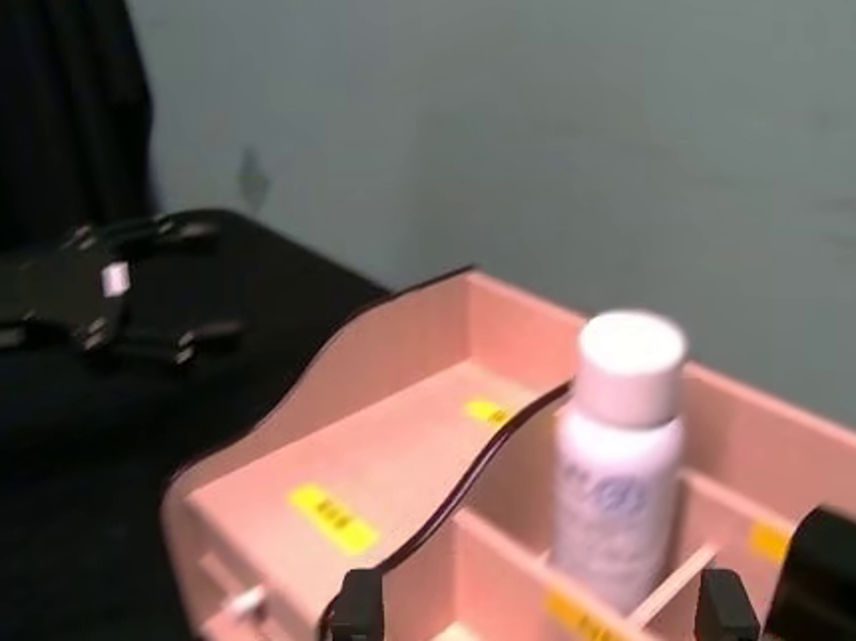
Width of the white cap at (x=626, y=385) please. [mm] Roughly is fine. About 32 mm.
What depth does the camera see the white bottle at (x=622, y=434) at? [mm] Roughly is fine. About 251 mm.
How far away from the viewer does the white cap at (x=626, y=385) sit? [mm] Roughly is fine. About 243 mm.
